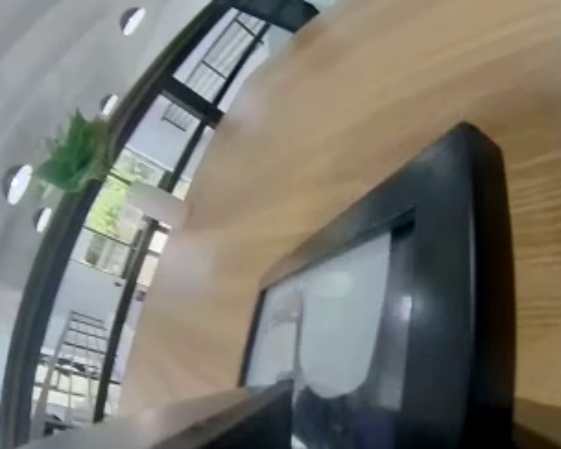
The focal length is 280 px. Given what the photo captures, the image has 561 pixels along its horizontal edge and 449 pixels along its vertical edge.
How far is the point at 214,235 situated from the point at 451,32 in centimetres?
36.8

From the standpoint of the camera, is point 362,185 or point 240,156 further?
point 240,156

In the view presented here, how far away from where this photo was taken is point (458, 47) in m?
0.183

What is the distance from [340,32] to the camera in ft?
1.345

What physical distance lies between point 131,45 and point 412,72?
663.4 centimetres

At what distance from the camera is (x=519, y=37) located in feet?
0.447

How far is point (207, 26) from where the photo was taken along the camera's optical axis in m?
0.876

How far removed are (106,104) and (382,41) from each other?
6657 millimetres

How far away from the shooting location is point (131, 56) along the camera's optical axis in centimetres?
521.6

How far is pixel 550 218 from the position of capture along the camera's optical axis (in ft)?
0.292

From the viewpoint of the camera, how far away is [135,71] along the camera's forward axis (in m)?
5.558

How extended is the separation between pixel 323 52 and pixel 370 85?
0.691 feet

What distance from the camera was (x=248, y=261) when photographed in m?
0.290

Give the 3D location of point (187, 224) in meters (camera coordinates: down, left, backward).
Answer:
(-0.001, 0.176, -0.533)

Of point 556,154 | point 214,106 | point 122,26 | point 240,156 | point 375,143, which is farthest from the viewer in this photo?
point 122,26

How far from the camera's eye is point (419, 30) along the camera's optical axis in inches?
9.37

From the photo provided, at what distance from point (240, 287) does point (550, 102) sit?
0.292 metres

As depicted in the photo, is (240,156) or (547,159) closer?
(547,159)

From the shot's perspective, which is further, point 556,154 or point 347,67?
point 347,67

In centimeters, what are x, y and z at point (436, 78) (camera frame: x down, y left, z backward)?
(-12.2, -12.0, -18.9)

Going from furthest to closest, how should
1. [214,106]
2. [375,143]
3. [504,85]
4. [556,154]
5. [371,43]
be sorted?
[214,106] → [371,43] → [375,143] → [504,85] → [556,154]

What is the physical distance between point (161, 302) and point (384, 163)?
0.436m

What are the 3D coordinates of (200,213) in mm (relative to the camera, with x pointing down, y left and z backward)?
(-20, 141, -497)
